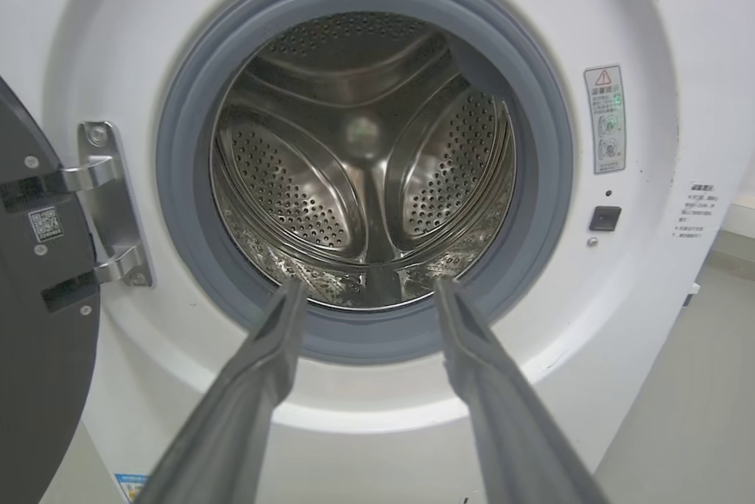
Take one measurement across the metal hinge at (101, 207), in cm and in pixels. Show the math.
Actual size ≈ 12.4 cm
Edge pixels: (81, 123), (119, 279)
Size in the image = √((119 - 81)² + (279 - 123)²) = 161 px
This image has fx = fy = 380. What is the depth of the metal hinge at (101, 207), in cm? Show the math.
Distance = focal length × actual size / size in the image = 380 × 12.4 / 161 = 29.3 cm
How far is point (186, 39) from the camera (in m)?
0.258
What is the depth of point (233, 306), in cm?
36.1
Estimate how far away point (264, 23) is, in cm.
25.2
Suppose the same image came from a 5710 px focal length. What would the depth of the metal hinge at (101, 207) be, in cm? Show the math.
Distance = focal length × actual size / size in the image = 5710 × 12.4 / 161 = 439.8 cm
